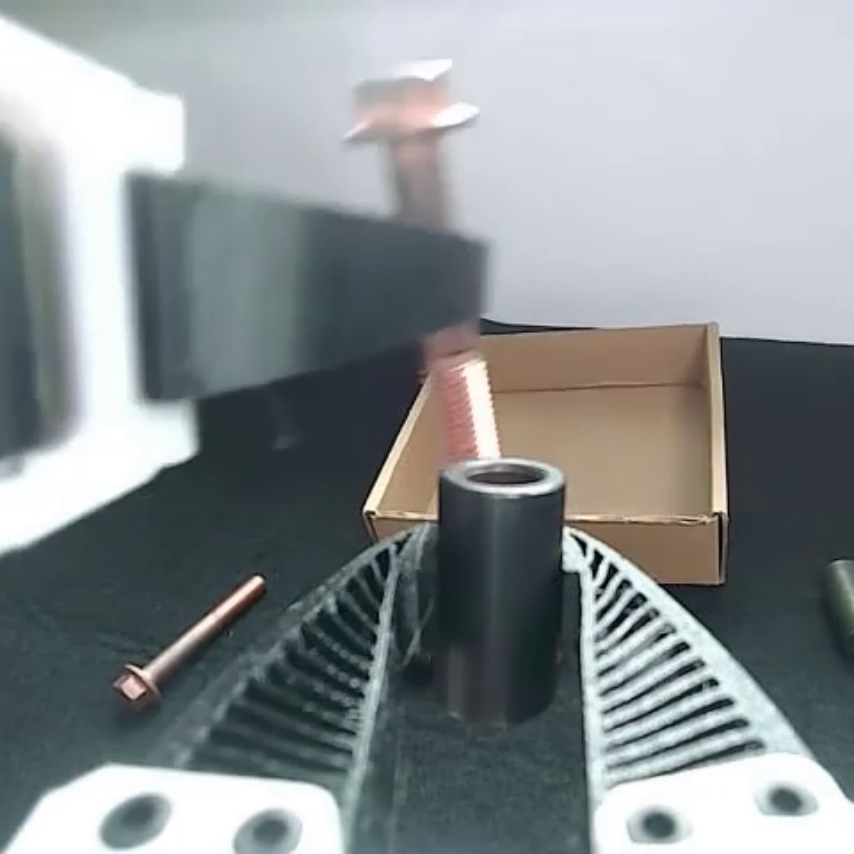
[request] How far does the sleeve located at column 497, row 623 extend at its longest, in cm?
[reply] 4.0 cm
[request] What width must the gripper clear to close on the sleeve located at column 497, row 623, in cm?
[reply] 1.9 cm
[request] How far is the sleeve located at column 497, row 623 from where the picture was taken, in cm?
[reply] 11.7 cm
